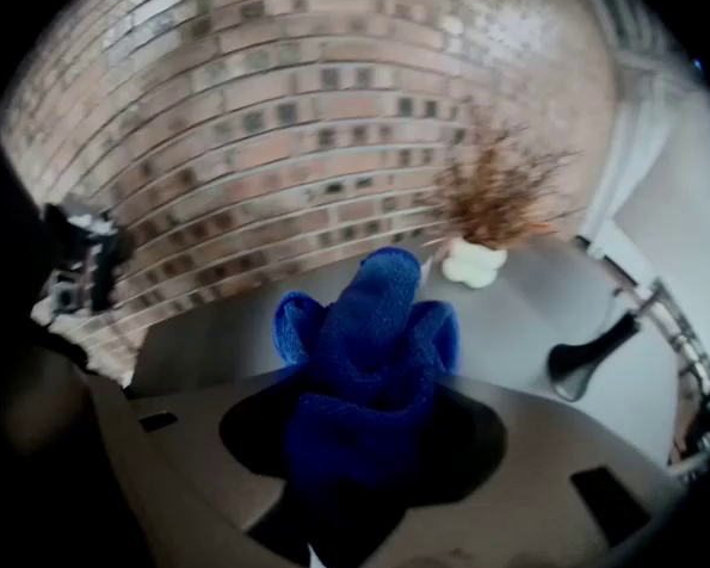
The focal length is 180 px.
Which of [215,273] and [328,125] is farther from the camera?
[215,273]

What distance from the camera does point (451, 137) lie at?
14.85 inches

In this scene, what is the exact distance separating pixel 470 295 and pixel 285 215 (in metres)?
0.436

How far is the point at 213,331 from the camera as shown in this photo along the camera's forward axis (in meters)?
0.282

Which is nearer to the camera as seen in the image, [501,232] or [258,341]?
[501,232]

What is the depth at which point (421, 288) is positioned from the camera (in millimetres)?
319

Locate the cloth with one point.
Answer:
(368, 332)

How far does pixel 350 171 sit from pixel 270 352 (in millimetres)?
409

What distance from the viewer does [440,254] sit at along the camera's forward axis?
15.04 inches

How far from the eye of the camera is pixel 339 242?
0.502 m

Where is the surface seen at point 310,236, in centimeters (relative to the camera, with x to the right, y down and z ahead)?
(-11.8, -12.5, 45.9)

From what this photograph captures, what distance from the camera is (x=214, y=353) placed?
0.249 metres

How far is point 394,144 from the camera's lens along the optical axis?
0.361m

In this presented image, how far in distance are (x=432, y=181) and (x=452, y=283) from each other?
33.6 cm

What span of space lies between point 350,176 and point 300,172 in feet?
0.386

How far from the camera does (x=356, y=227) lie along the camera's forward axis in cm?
48.7

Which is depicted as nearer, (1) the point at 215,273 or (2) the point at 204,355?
(2) the point at 204,355

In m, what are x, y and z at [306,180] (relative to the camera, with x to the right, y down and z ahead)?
(-0.111, -0.232, 0.362)
